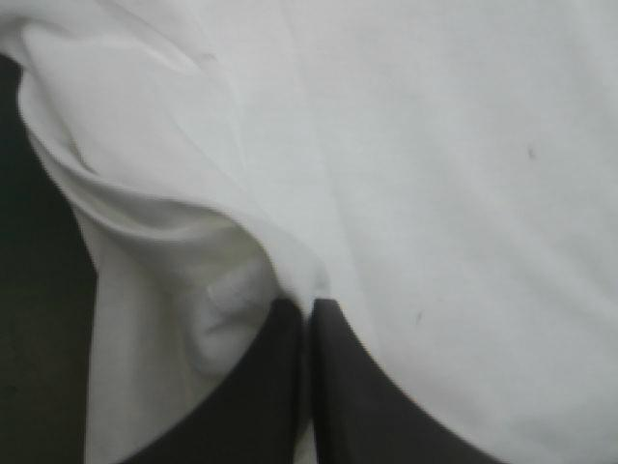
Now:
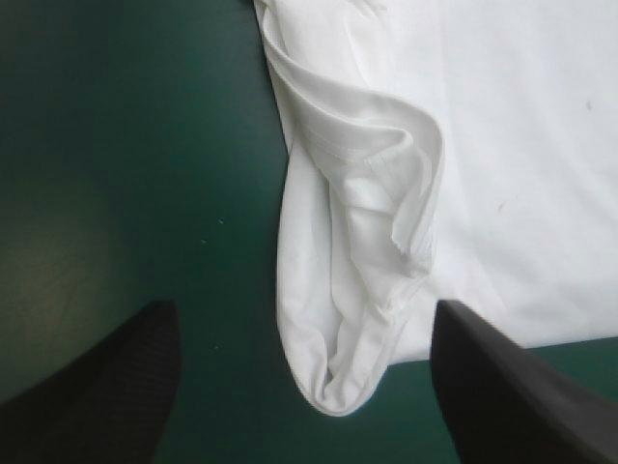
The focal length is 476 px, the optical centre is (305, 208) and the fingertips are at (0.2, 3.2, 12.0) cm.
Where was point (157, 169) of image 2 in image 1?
out of view
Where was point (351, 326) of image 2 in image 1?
out of view
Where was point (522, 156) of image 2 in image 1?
[442, 237]
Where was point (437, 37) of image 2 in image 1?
[298, 86]
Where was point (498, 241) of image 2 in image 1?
[422, 367]
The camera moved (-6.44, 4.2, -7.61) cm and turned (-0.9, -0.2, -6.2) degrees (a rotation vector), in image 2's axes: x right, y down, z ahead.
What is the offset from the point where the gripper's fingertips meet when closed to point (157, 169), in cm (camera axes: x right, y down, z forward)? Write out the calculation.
Match in image 1: out of view, so can't triangulate
Estimated depth ≈ 23.9 cm
Right of the camera = (x - centre x) * depth / focal length = (157 - 305) * 23.9 / 476 = -7.4 cm
Down from the camera = (y - centre y) * depth / focal length = (169 - 208) * 23.9 / 476 = -2.0 cm
From the fingertips = (right, down, depth) - fingertips = (-7.4, -2.0, 23.9) - (0.2, 3.2, 12.0) = (-7.6, -5.2, 11.9) cm
If I closed now, would that point be between the fingertips? no
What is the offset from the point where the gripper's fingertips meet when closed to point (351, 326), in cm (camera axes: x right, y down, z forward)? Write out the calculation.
Match in image 1: out of view, so can't triangulate
Estimated depth ≈ 24.0 cm
Right of the camera = (x - centre x) * depth / focal length = (351 - 305) * 24.0 / 476 = 2.3 cm
Down from the camera = (y - centre y) * depth / focal length = (326 - 208) * 24.0 / 476 = 5.9 cm
From the fingertips = (right, down, depth) - fingertips = (2.3, 5.9, 24.0) - (0.2, 3.2, 12.0) = (2.1, 2.7, 12.0) cm
If I closed now, would that point be between the fingertips? no
